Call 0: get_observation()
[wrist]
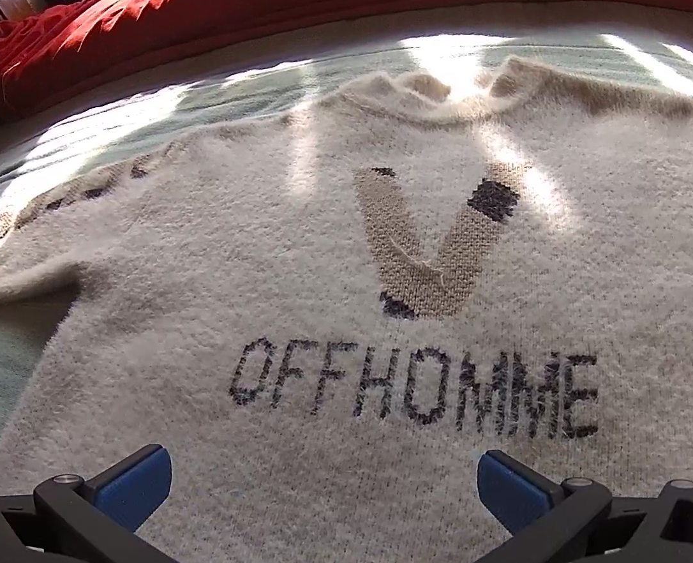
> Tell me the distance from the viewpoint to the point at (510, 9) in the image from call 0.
Around 0.502 m.
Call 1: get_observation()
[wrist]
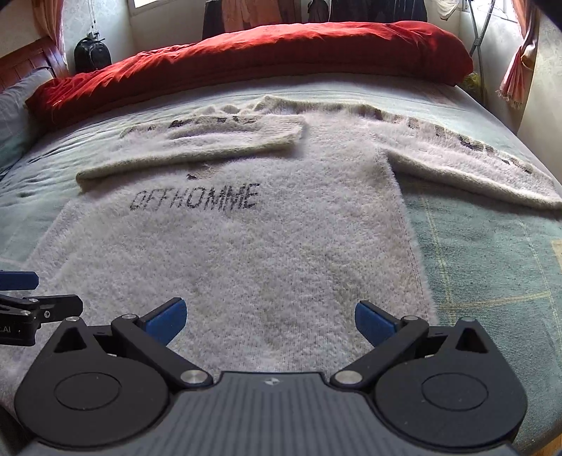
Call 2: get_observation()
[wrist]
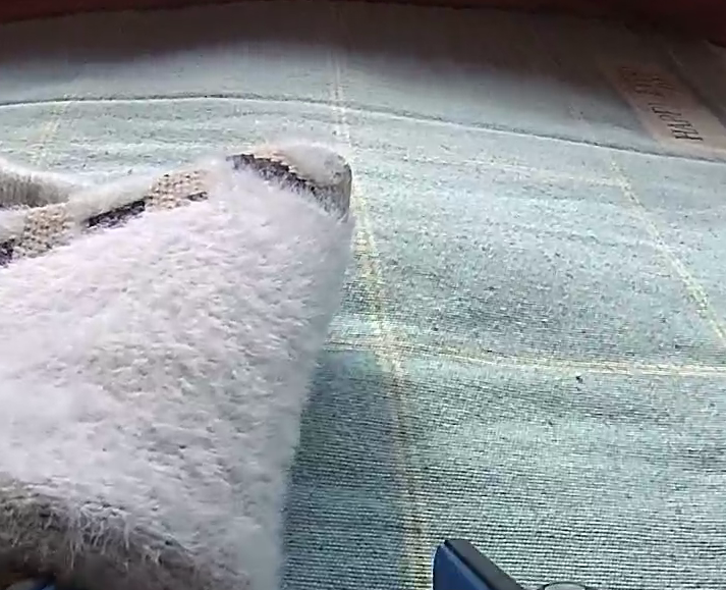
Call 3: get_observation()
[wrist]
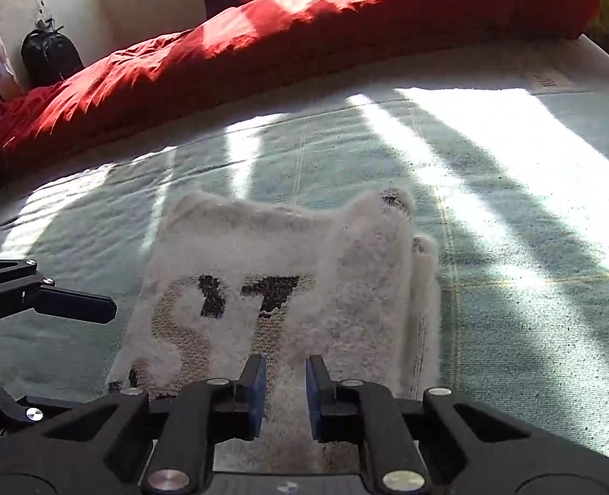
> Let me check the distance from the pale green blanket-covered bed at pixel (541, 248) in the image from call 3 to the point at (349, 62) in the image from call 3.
Around 0.562 m.
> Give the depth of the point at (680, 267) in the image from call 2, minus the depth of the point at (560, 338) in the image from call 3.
0.090 m.
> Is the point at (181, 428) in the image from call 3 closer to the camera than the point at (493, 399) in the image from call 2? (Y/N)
Y.
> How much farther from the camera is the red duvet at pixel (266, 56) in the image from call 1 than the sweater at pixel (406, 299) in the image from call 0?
0.393 m.
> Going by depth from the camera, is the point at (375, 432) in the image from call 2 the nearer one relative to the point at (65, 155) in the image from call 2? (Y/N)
Y.
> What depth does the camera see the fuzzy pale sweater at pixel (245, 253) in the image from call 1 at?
Around 0.215 m.
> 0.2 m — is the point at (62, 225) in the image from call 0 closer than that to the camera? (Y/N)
N.
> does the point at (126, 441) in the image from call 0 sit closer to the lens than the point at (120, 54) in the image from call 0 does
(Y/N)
Y.
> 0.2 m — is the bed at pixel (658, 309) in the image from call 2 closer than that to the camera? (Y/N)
N.
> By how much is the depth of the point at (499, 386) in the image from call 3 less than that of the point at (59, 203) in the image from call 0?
0.151 m.
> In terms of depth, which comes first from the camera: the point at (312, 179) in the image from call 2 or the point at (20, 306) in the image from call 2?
The point at (20, 306) in the image from call 2.
